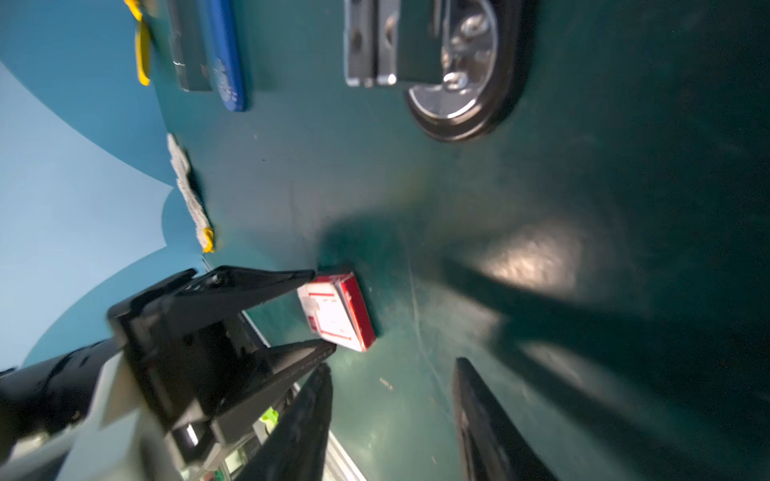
**In which direction and by how much should the end effector translate sideways to align with the tilted box near 337,317? Round it. Don't use digits.**
Left by three centimetres

**Camera distance of the tilted box near 337,317? Round it. Don't use digits.**
Fifteen centimetres

